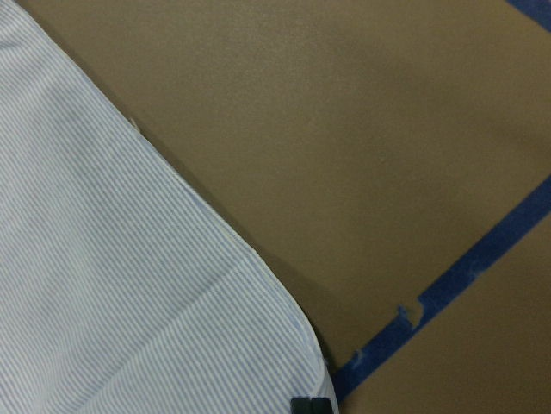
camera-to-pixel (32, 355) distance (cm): 20.6
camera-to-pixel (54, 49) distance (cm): 23.0
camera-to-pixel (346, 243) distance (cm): 17.6
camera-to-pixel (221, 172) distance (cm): 19.6
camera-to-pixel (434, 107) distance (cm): 17.2
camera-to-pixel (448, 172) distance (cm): 16.7
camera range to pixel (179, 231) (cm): 19.6
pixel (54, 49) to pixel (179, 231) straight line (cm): 13.5
